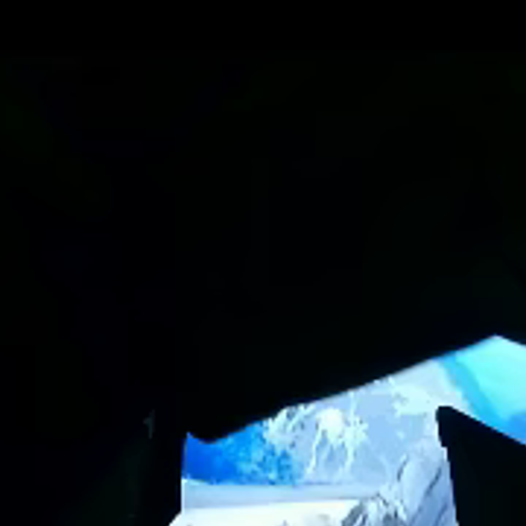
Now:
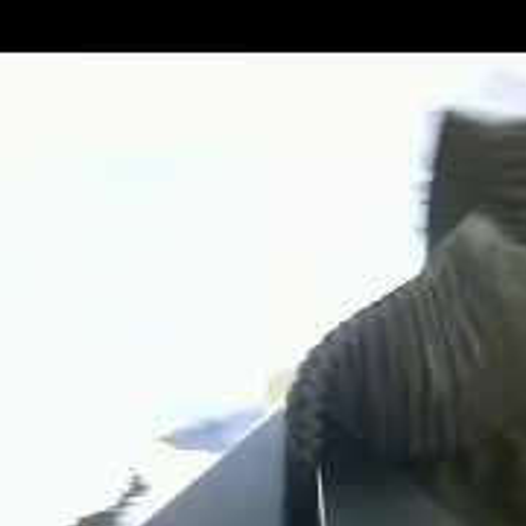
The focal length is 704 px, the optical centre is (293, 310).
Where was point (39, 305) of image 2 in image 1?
out of view
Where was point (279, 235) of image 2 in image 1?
out of view
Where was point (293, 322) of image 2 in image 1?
out of view
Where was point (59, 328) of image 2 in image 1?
out of view
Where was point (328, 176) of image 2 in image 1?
out of view
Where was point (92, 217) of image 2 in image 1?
out of view
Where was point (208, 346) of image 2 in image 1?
out of view
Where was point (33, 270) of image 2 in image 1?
out of view
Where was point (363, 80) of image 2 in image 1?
out of view
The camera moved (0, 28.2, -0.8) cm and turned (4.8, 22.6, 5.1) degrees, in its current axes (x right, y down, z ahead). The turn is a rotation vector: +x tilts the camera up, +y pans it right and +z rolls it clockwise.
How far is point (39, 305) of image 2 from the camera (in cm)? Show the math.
Same point in image 1: out of view, so can't triangulate
Estimated depth ≈ 30.1 cm
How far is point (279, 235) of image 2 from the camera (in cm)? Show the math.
Same point in image 1: out of view, so can't triangulate
Estimated depth ≈ 34.6 cm
